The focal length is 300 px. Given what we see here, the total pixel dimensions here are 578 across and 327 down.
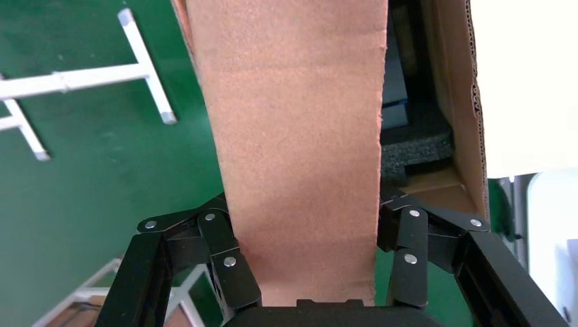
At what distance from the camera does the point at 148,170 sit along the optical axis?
1.57m

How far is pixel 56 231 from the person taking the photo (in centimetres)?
198.8

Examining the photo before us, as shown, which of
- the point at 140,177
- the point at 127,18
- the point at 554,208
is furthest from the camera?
the point at 140,177

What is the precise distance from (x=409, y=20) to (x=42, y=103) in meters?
1.82

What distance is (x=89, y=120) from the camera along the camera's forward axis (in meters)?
1.51

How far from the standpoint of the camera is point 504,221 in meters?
0.87

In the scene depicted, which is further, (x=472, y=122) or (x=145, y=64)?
(x=145, y=64)

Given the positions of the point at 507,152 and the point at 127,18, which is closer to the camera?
the point at 507,152

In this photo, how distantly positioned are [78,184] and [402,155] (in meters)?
1.93

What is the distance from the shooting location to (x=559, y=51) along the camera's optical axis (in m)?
0.42

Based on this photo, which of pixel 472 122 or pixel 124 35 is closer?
pixel 472 122

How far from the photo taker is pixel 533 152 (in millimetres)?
487

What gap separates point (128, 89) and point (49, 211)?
1.20 meters

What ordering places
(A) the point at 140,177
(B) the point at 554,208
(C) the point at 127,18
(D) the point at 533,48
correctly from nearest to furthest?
(D) the point at 533,48, (B) the point at 554,208, (C) the point at 127,18, (A) the point at 140,177

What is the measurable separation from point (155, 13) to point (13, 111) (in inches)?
43.57

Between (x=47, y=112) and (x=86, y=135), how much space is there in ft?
0.79

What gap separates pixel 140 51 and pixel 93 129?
58.4cm

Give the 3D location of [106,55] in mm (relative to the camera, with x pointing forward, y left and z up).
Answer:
(1293, 806, 491)

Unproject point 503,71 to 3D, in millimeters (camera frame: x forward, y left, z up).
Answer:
(443, -322, 144)

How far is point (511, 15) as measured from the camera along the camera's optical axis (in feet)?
1.34

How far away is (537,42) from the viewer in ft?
1.37

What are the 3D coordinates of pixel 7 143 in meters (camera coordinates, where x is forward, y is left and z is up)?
(1.739, 1.667, 0.140)

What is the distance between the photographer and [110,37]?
1248 millimetres
